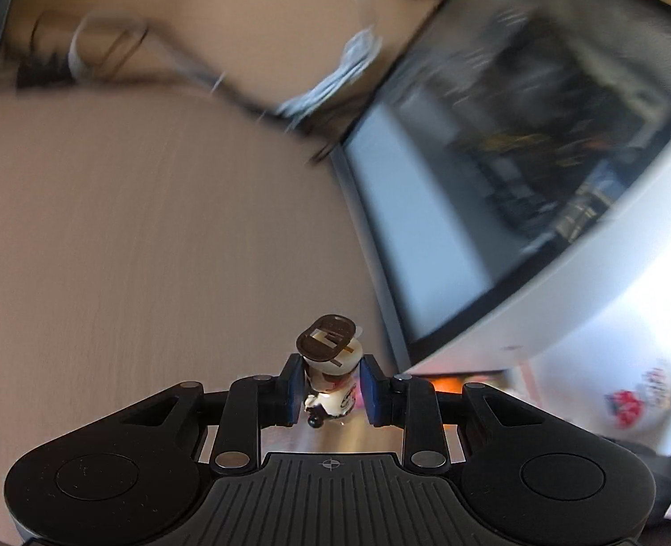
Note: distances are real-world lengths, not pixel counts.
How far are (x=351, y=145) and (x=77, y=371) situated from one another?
0.442 m

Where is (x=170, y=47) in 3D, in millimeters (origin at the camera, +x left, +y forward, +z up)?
(239, 355, 332)

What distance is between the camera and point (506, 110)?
23.4cm

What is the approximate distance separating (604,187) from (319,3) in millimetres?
424

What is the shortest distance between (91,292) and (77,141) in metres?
0.205

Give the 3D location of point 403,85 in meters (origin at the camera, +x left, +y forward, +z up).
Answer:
(-0.089, 0.376, 0.245)

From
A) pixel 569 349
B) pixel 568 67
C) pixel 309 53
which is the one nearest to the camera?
pixel 568 67

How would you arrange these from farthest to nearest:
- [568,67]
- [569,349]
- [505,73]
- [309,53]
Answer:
[309,53] > [569,349] > [505,73] > [568,67]

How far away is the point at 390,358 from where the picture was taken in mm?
311

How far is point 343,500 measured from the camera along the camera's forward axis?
4.8 centimetres

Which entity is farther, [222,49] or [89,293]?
[222,49]

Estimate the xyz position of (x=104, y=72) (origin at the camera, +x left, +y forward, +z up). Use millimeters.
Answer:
(346, 336, 304)

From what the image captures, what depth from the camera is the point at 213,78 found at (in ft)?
1.379

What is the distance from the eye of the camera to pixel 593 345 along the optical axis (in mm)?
300

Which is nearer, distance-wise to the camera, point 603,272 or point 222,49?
point 603,272

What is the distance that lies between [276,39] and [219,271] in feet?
1.170

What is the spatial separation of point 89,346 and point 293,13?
0.468 metres

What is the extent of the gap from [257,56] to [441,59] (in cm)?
26.7

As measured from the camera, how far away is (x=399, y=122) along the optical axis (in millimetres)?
373

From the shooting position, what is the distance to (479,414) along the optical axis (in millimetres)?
74

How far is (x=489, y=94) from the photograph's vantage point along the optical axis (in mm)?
253

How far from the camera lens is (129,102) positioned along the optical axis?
0.345 m

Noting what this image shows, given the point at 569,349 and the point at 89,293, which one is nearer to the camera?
the point at 89,293
